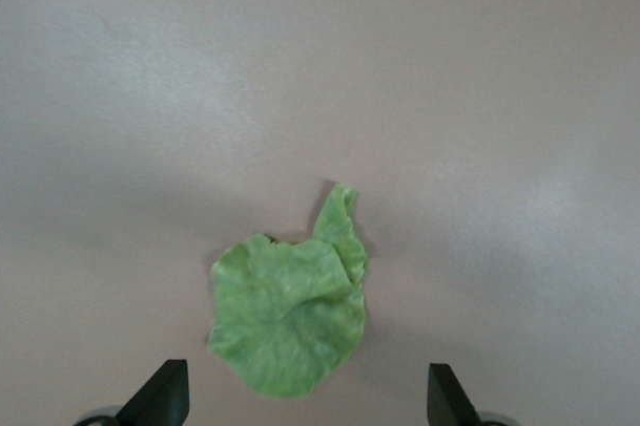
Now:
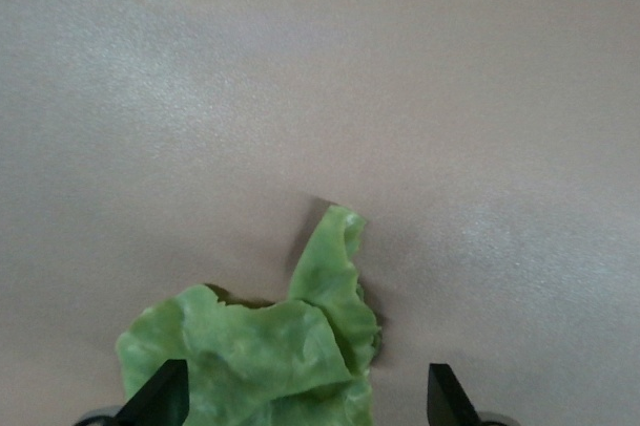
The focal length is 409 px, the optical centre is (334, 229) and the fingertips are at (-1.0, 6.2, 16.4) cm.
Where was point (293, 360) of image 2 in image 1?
[316, 275]
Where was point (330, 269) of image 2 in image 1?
[336, 221]
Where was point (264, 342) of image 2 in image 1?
[299, 265]
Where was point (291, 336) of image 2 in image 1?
[314, 261]
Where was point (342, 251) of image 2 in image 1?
[343, 210]
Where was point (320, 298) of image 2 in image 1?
[330, 238]
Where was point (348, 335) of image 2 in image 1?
[348, 259]
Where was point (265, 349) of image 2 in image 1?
[299, 270]
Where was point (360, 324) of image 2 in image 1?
[356, 253]
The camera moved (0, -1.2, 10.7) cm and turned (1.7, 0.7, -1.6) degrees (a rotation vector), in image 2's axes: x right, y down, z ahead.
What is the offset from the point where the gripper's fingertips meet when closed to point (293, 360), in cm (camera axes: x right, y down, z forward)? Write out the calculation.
Same point in image 1: (316, 275)
Lens distortion: small
Corrected for the turn = (316, 275) rotated by (-1.7, -0.7, 1.6) degrees = (309, 287)
Parallax in y = 287 − 360 = -73 px
Pixels from centre = 287 − 229 = 58 px
Depth = (focal length × move down − pixels from centre × move ahead) / parallax = (409 × (-1.2) − 58 × 10.7) / (-73) = (-490.8 − 620.6) / (-73) = -1111.4 / (-73) = 15.2 cm
Right of the camera = (x − centre x) × depth / focal length = (293 − 334) × 15.2 / 409 = -1.5 cm
Down from the camera = (y − centre y) × depth / focal length = (360 − 229) × 15.2 / 409 = 4.9 cm
Offset = (right, down, depth) − fingertips = (-1.5, 4.9, 15.2) − (-1.0, 6.2, 16.4) = (-0.5, -1.3, -1.2) cm
Would the fingertips close on that exact spot? maybe
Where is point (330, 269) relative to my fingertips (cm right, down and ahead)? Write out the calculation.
Same point in image 1: (336, 221)
Lens distortion: small
Corrected for the turn = (336, 221) rotated by (-1.7, -0.7, 1.6) degrees = (331, 233)
Parallax in y = 233 − 269 = -36 px
Pixels from centre = 233 − 229 = 4 px
Depth = (focal length × move down − pixels from centre × move ahead) / parallax = (409 × (-1.2) − 4 × 10.7) / (-36) = (-490.8 − 42.8) / (-36) = -533.6 / (-36) = 14.8 cm
Right of the camera = (x − centre x) × depth / focal length = (330 − 334) × 14.8 / 409 = -0.1 cm
Down from the camera = (y − centre y) × depth / focal length = (269 − 229) × 14.8 / 409 = 1.4 cm
Offset = (right, down, depth) − fingertips = (-0.1, 1.4, 14.8) − (-1.0, 6.2, 16.4) = (0.9, -4.8, -1.6) cm
Would the fingertips close on that exact spot? no
